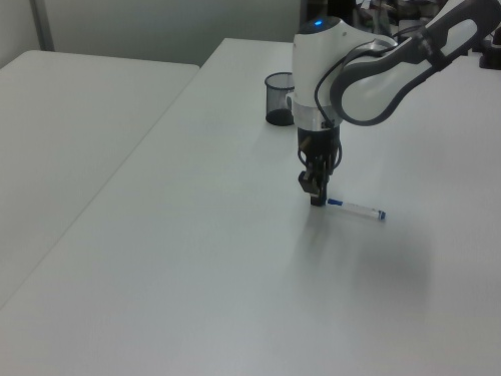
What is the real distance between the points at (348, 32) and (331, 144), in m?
0.202
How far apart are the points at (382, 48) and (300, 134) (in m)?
0.213
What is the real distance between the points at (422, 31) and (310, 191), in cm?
37.5
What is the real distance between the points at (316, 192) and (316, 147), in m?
0.092
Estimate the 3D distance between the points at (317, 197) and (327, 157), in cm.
7.9
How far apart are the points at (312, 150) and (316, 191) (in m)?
0.083
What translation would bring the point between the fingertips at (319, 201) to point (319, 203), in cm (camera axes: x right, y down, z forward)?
-0.4, 0.4, -1.9
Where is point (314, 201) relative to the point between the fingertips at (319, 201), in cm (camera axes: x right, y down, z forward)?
-1.4, 0.0, -2.0
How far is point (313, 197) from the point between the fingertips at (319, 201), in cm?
3.3
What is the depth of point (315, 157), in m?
1.101
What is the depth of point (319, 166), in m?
1.121
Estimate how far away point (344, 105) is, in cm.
92.5
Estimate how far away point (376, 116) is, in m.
0.920
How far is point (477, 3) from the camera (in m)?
0.816
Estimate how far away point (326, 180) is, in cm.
117.6
